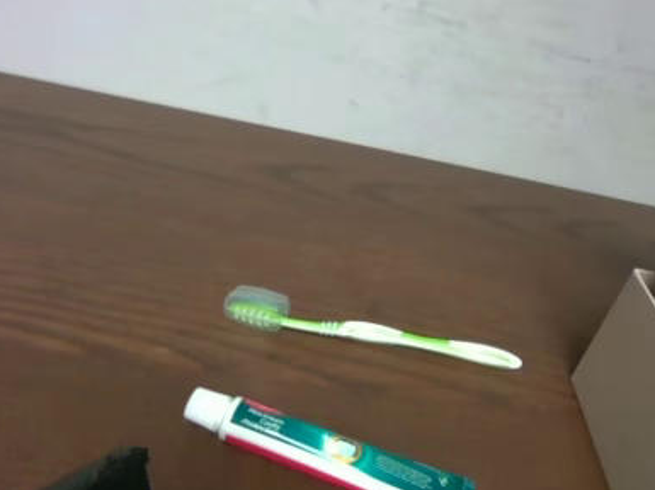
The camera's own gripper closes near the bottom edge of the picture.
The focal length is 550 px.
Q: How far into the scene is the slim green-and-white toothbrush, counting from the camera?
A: 33.3 centimetres
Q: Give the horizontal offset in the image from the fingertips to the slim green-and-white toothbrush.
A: left: 8.9 centimetres
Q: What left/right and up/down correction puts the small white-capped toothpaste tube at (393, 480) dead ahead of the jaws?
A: left: 0.5 centimetres; down: 12.7 centimetres
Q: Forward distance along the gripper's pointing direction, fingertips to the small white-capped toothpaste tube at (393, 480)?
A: 11.9 centimetres
